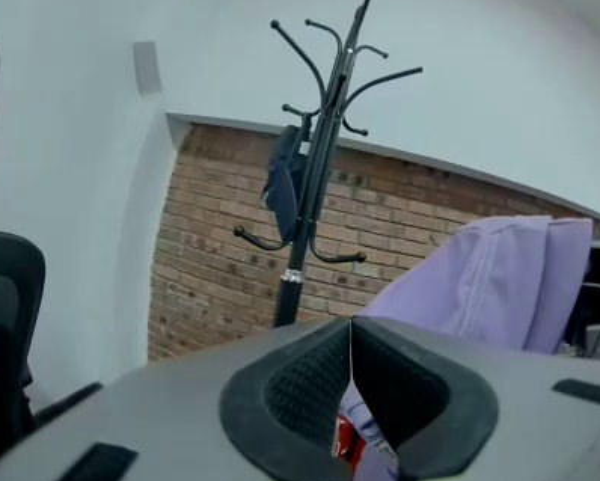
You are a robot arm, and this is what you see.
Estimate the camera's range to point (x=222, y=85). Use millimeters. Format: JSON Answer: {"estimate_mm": 788}
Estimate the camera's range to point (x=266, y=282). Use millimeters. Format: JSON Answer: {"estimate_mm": 934}
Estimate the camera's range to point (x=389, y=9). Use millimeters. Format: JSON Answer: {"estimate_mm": 670}
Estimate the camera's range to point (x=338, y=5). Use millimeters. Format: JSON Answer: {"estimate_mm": 712}
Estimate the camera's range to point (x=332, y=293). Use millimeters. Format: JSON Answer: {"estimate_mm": 888}
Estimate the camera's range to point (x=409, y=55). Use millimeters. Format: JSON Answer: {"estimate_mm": 663}
